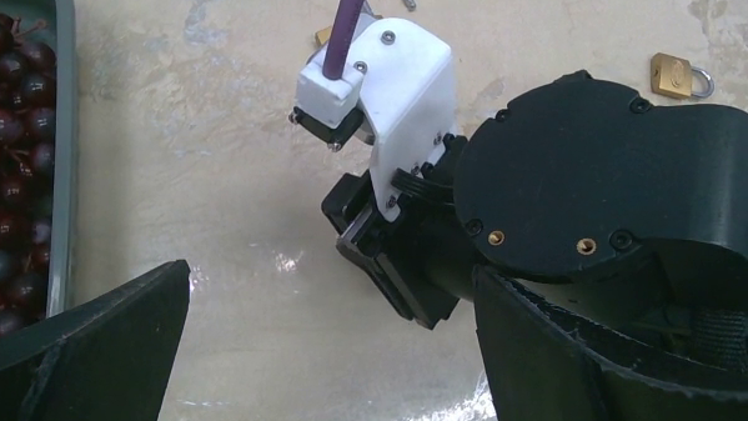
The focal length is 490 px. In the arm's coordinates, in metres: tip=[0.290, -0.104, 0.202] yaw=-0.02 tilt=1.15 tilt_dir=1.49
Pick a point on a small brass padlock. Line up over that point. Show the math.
Small brass padlock: pixel (671, 73)
Going straight down, the gripper lands at: (301, 312)
Offset right in the picture ≈ 0.316 m
Offset up in the picture ≈ 0.205 m
Picture right, in the arm's axes = (cos(yaw), sin(yaw)) = (cos(-0.02), sin(-0.02)) = (1.000, -0.020)
Picture up, in the arm's axes = (-sin(yaw), cos(yaw)) = (0.020, 1.000)
Move = offset right · picture right + offset up · picture up = 0.316 · (1.000, -0.020) + 0.205 · (0.020, 1.000) = (0.320, 0.199) m
Goal = tip + move = (0.290, -0.104) + (0.320, 0.199) = (0.610, 0.095) m
Distance to move = √(0.320² + 0.199²) = 0.377 m
Lined up to begin with (within 0.02 m)? 0.377 ≥ 0.02, so no
